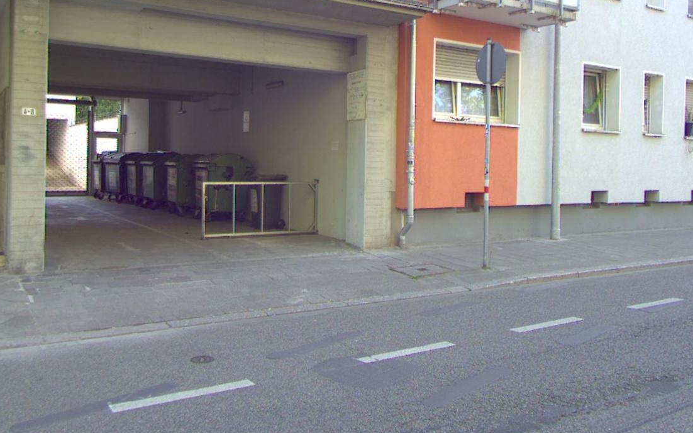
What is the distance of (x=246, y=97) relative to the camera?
1381 cm

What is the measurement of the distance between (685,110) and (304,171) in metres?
9.57

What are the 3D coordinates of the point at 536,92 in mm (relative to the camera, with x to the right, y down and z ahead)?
(3627, -2308, 12097)

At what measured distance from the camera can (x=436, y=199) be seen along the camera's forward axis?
1086 centimetres

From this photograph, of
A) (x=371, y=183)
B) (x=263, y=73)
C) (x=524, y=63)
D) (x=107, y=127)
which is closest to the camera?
(x=371, y=183)

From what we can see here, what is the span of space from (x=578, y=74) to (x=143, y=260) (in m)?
9.36

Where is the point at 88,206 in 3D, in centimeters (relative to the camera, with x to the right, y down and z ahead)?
(-637, -23, 1488)

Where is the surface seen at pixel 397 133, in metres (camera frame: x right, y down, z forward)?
(0.82, -1.32, 10.28)

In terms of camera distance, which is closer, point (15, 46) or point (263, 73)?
point (15, 46)

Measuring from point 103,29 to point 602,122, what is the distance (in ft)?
34.6

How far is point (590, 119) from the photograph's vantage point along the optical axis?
45.2ft

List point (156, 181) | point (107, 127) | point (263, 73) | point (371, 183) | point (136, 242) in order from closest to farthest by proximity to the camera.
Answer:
point (136, 242), point (371, 183), point (263, 73), point (156, 181), point (107, 127)

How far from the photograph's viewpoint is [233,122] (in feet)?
47.5

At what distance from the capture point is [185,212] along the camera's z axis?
1409 centimetres

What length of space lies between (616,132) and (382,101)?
20.5 feet

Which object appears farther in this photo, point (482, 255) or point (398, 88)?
point (398, 88)

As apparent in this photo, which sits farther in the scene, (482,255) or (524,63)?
(524,63)

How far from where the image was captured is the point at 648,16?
46.3 feet

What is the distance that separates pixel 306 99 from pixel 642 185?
8.26 m

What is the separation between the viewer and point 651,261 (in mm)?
10460

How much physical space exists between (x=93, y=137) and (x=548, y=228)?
738 inches

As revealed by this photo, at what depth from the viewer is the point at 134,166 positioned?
1668cm

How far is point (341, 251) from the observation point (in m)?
9.60
